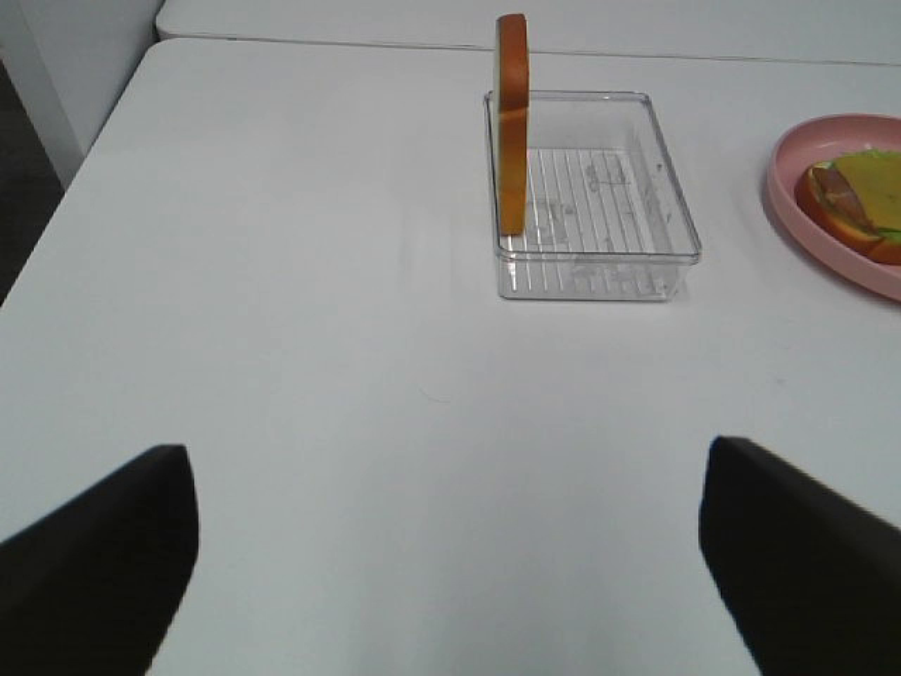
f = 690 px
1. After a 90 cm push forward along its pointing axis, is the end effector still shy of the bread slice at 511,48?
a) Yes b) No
b) No
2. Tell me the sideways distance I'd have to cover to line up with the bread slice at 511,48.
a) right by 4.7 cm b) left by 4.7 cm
a) right by 4.7 cm
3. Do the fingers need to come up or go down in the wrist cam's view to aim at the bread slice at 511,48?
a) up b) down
a) up
